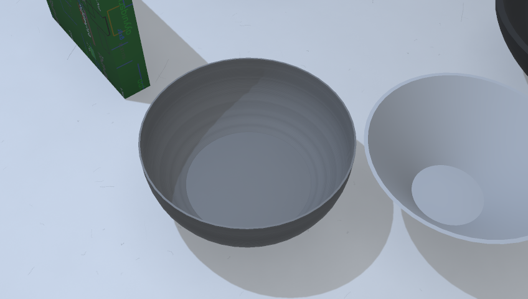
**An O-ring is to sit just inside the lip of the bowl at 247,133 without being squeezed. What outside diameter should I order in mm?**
121

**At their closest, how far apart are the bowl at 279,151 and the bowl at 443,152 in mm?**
4

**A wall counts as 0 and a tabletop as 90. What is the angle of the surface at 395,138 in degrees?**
37

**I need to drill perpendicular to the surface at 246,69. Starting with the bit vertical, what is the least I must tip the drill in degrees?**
87

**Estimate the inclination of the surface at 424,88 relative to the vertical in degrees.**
35

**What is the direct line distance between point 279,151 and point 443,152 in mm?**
106

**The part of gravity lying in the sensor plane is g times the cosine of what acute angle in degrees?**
53

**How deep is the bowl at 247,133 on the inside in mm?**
48

